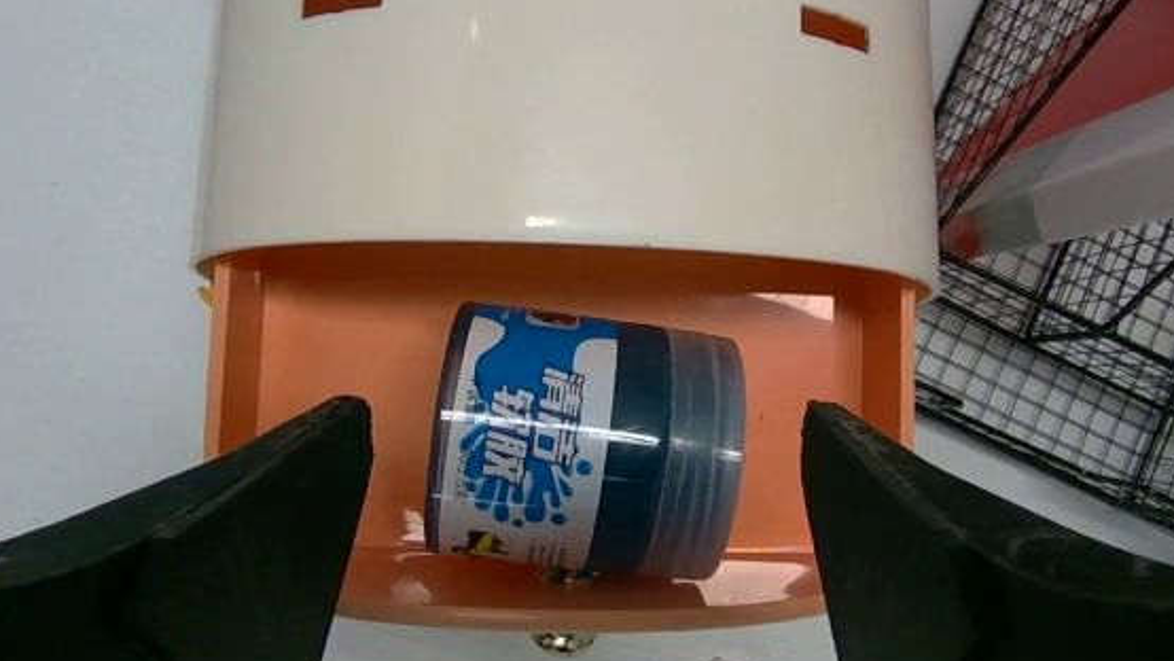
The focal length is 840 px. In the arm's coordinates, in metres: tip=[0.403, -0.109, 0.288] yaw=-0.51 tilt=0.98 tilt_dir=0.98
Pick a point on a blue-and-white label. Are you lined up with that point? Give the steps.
Blue-and-white label: pixel (585, 467)
Going straight down, the gripper lands at: (568, 416)
Error right in the picture: about 0.004 m
Error up in the picture: about -0.011 m
Picture right, in the arm's axes = (cos(yaw), sin(yaw)) = (cos(-0.51), sin(-0.51)) = (0.873, -0.488)
Picture up, in the arm's axes = (-sin(yaw), cos(yaw)) = (0.488, 0.873)
Move = error right * picture right + error up * picture up = 0.004 * (0.873, -0.488) + (-0.011) * (0.488, 0.873) = (-0.002, -0.012) m
Goal = tip + move = (0.403, -0.109) + (-0.002, -0.012) = (0.401, -0.121) m
Length of the move = sqrt((-0.002)^2 + (-0.012)^2) = 0.012 m
Lined up (within 0.02 m)? 0.012 < 0.02, so yes
